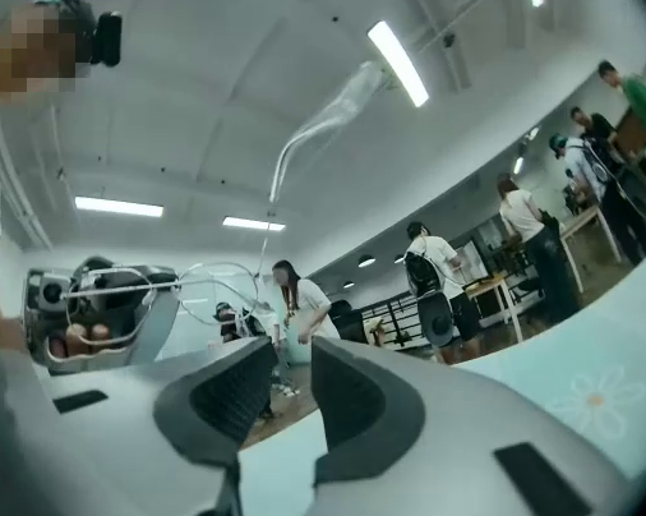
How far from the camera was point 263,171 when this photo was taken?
3.350 meters

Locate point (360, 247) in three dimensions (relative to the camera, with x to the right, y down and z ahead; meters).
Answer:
(0.773, -0.217, 3.982)

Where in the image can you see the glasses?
(199, 291)

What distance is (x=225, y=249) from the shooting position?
4174mm

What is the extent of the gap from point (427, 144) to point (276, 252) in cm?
418.4

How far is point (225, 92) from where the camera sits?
1.851 metres

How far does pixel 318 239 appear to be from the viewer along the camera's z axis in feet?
15.200

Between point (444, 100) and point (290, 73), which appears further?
point (444, 100)

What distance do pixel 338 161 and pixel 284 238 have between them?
2.640 meters

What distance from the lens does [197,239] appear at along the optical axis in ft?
12.341

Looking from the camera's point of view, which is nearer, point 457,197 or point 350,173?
point 350,173

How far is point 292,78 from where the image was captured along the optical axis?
2023 mm

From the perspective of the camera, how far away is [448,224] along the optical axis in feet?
19.514

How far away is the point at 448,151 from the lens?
2.674 metres

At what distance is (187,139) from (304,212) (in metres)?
3.167

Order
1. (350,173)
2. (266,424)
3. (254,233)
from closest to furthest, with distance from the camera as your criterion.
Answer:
(266,424), (350,173), (254,233)

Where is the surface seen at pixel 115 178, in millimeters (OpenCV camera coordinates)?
(-3477, -1349, 1974)

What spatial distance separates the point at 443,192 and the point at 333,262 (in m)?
2.572
